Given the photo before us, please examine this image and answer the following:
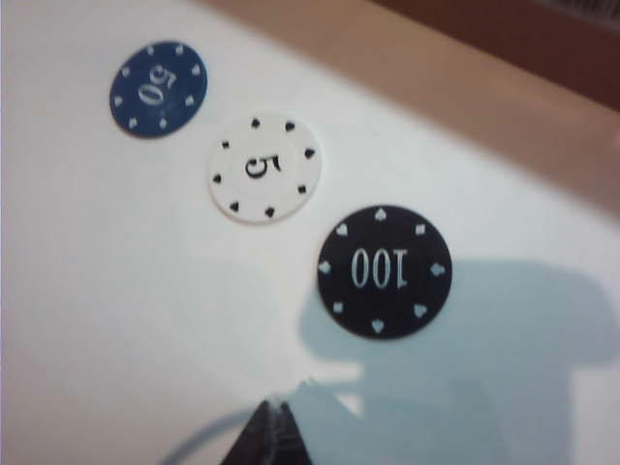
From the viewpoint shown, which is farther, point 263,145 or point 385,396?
point 263,145

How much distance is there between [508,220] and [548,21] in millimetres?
52

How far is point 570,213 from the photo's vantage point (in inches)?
4.76

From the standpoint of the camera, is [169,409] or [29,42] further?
[29,42]

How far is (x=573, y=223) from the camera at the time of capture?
12.0 centimetres

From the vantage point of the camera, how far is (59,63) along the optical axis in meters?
0.18

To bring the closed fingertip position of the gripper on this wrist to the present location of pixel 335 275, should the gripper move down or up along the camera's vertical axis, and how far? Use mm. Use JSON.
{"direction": "up", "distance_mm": 24}

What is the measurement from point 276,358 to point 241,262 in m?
0.03

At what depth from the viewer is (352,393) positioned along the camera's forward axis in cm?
12.2

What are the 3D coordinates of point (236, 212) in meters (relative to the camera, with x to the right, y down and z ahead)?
(-0.025, -0.006, 0.142)

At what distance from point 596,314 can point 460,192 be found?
47mm

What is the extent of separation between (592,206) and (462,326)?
0.05 m

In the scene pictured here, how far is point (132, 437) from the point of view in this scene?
13.2 cm

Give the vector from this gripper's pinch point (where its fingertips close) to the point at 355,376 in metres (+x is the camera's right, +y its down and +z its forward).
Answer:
(0.020, 0.003, 0.027)

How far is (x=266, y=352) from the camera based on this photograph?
130mm

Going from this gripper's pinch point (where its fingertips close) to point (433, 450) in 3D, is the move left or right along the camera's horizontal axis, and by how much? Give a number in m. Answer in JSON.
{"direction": "right", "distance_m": 0.039}

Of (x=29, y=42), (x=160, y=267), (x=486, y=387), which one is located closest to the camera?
(x=486, y=387)

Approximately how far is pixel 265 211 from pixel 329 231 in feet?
0.07

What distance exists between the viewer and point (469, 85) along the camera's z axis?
13.7 centimetres

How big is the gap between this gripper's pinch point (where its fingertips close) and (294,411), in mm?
31

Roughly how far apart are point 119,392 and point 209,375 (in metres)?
0.03

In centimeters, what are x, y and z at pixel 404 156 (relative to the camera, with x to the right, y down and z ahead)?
(2.7, -2.3, 13.6)

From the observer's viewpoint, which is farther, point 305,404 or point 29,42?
point 29,42

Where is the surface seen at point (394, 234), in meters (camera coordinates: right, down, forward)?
(0.023, 0.001, 0.129)

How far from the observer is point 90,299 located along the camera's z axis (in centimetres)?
14.8

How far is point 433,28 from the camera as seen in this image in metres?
0.14

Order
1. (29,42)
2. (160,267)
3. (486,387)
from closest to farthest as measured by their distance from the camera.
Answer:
(486,387), (160,267), (29,42)
